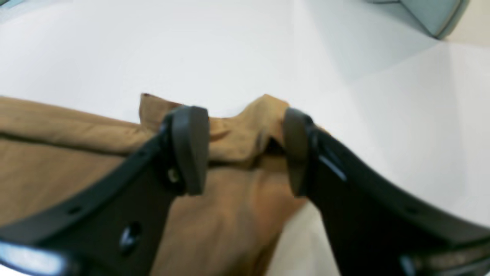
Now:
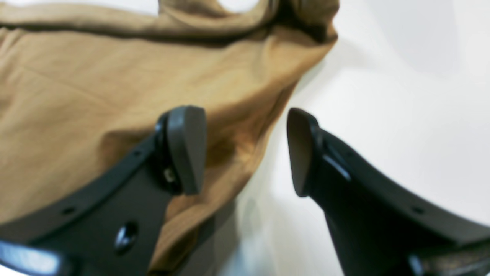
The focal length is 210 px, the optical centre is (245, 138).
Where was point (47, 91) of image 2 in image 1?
out of view
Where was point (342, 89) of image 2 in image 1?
hidden
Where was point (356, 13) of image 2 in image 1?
[344, 122]
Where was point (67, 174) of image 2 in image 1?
out of view
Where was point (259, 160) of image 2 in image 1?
out of view
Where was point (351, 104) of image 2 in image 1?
hidden
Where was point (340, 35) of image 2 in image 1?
hidden
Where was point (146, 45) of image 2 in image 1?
hidden
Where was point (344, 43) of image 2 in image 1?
hidden
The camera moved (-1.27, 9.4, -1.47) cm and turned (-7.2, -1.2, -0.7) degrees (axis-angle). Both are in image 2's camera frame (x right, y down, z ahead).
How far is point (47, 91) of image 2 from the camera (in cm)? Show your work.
Match in image 1: out of view, so can't triangulate
Estimated depth ≈ 16.2 cm
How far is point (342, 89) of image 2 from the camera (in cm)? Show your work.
Match in image 1: hidden, so can't triangulate
Estimated depth ≈ 18.4 cm
